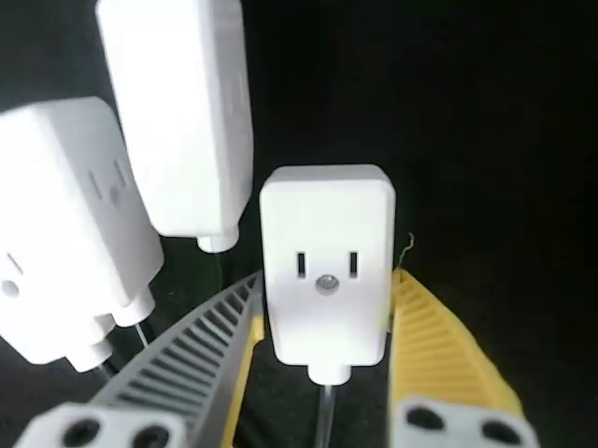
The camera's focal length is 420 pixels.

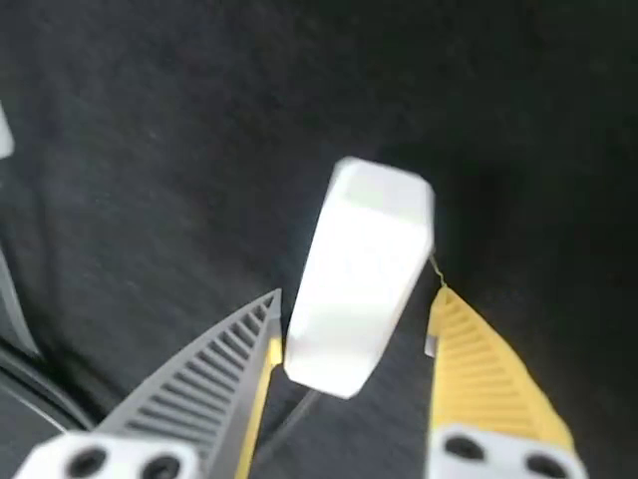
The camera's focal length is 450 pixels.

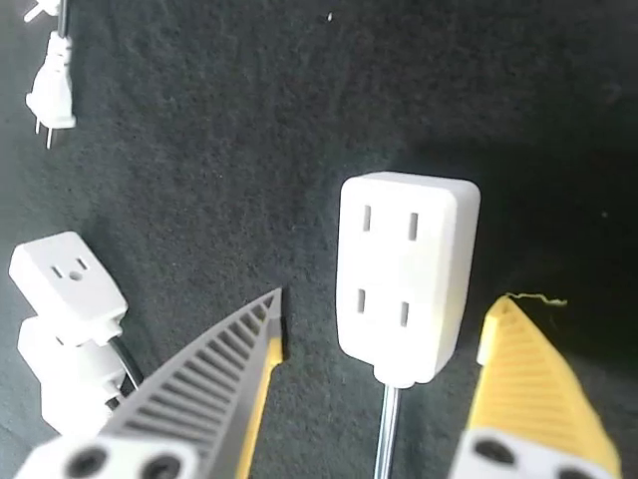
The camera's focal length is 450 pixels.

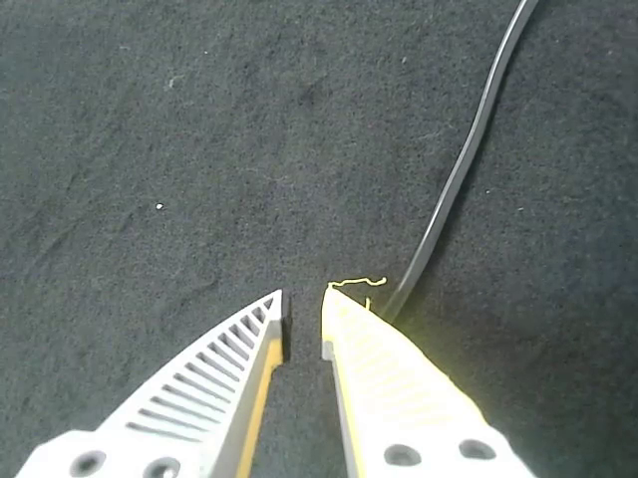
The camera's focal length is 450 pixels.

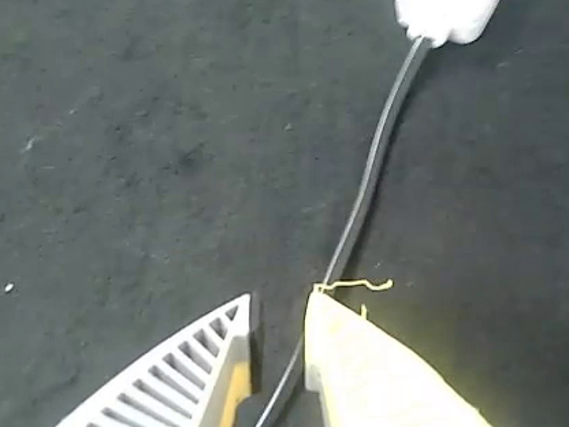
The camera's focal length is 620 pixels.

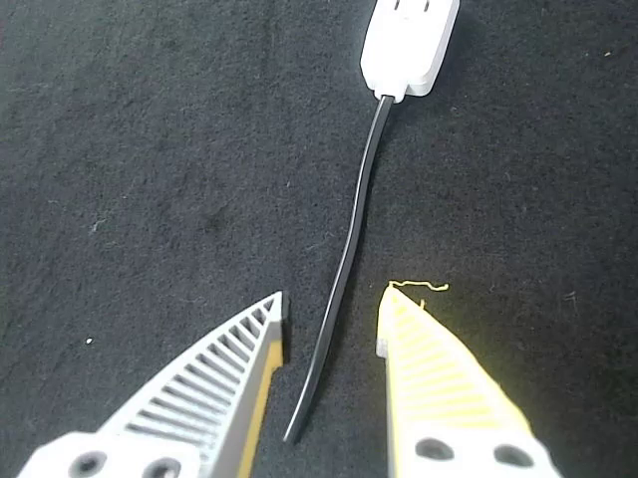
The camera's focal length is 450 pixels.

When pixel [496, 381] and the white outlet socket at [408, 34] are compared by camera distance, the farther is the white outlet socket at [408, 34].
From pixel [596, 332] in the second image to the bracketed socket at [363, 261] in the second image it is 7.2 centimeters.
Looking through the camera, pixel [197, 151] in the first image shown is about 9.5 centimeters away.
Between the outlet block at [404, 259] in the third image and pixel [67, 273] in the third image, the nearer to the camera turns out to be the outlet block at [404, 259] in the third image.
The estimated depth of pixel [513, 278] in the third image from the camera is 11.8 centimeters.
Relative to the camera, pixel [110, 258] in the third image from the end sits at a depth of 17.2 centimeters.
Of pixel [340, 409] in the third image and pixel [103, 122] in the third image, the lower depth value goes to pixel [340, 409] in the third image.
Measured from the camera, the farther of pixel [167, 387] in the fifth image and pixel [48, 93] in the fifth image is pixel [48, 93] in the fifth image.
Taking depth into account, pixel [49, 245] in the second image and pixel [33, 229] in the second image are 0.7 centimeters apart.
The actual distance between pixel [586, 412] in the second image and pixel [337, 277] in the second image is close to 8.7 centimeters.
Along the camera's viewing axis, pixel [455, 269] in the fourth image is 14.0 centimeters out.
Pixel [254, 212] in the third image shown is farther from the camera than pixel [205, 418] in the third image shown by 8.3 centimeters.
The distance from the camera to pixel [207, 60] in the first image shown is 8.8 centimeters.
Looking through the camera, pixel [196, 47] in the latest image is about 22.8 centimeters away.
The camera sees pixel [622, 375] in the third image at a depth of 10.7 centimeters.
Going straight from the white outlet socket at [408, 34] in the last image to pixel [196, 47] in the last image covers 11.0 centimeters.
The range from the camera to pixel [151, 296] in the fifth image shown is 19.3 centimeters.
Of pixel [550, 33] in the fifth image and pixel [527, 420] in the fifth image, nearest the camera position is pixel [527, 420] in the fifth image.
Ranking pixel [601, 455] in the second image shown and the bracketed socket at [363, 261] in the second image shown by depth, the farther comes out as pixel [601, 455] in the second image shown.
